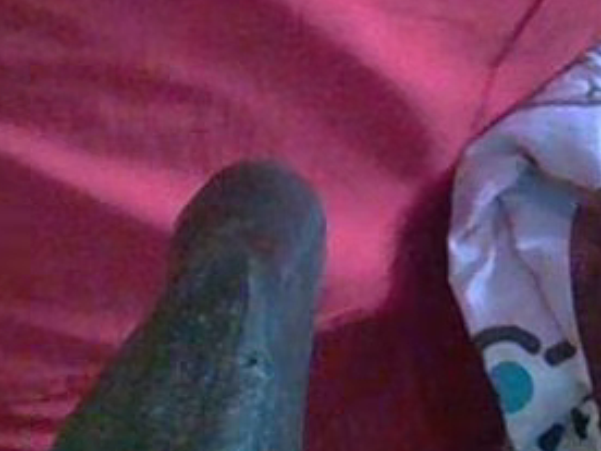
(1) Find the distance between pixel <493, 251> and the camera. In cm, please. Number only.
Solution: 46.6
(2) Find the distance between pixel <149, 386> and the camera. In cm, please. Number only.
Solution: 6.5
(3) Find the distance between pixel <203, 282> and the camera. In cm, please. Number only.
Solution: 7.5
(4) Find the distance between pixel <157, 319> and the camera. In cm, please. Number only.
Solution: 7.2
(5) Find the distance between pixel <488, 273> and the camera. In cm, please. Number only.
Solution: 46.3
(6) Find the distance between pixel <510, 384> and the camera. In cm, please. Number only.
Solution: 44.4
